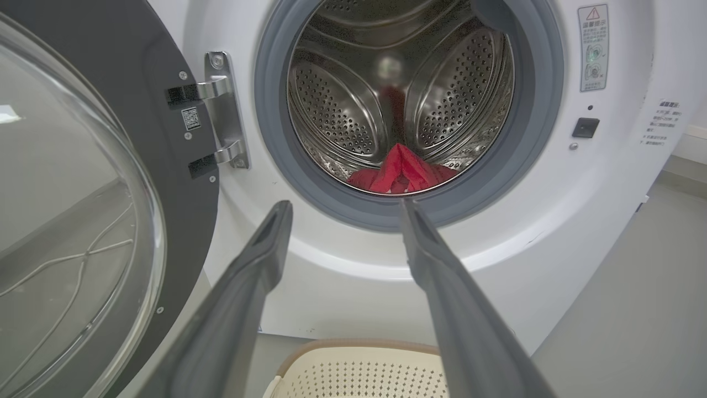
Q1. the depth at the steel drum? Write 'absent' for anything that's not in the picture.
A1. 69.9 centimetres

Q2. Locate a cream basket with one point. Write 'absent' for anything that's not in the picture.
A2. column 359, row 373

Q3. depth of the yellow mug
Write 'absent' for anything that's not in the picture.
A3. absent

